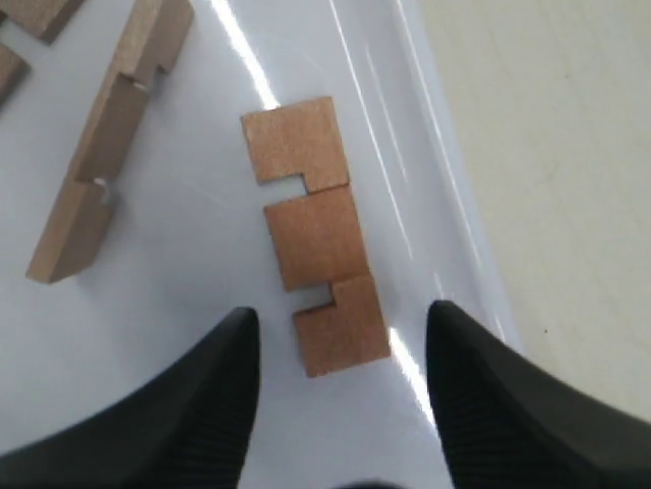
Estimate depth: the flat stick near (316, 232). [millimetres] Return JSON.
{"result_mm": 141}

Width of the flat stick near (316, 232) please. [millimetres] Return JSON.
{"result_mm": 24}

